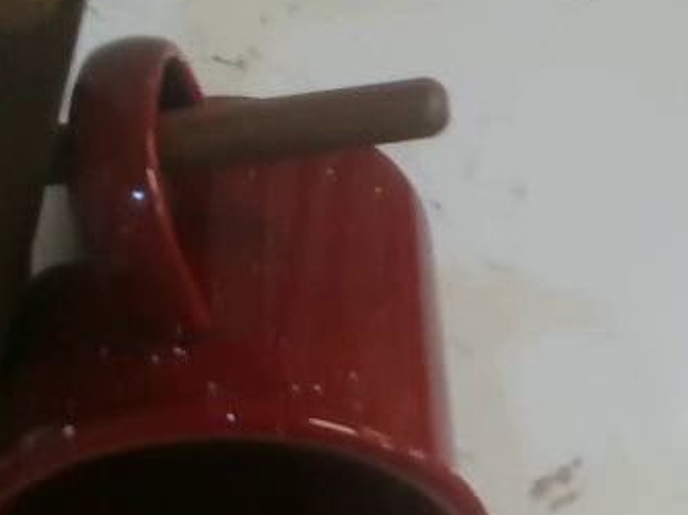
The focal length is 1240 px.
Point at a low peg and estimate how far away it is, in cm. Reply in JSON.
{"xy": [303, 116], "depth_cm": 19.6}
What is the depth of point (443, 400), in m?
0.233
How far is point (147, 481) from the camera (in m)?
0.283
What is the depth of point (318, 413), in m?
0.203
